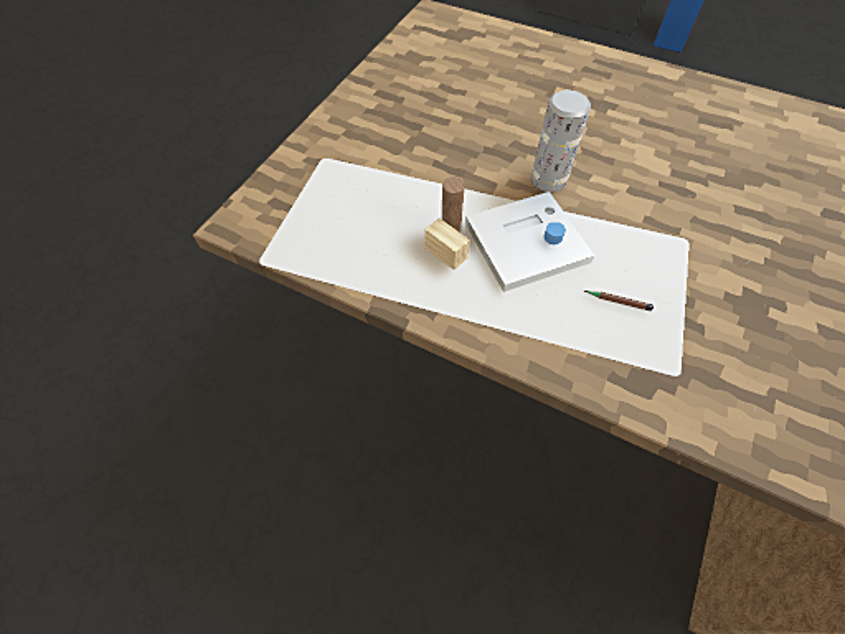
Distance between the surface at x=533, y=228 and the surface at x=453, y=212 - 12 centimeters
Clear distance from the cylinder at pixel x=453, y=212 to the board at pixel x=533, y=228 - 1 centimeter
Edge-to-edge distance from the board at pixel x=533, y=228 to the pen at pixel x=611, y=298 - 4 centimeters
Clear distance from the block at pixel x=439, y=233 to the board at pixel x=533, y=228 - 2 centimeters
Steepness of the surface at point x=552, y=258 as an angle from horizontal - 1°
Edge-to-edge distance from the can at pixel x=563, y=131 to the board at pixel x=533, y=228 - 1 centimeter
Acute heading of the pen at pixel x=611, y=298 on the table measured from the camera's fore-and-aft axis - 71°
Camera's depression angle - 59°
